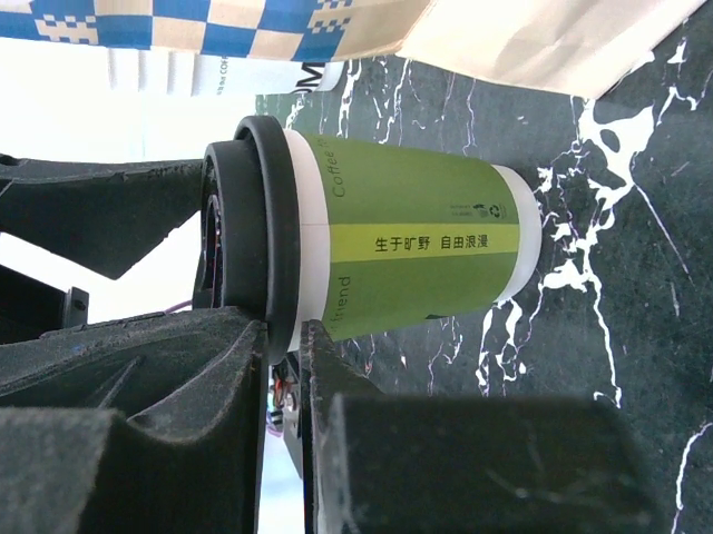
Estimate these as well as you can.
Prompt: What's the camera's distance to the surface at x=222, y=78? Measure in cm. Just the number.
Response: 32.1

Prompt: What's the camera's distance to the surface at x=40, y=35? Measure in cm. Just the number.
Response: 9.6

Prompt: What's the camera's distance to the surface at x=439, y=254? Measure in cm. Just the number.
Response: 16.7

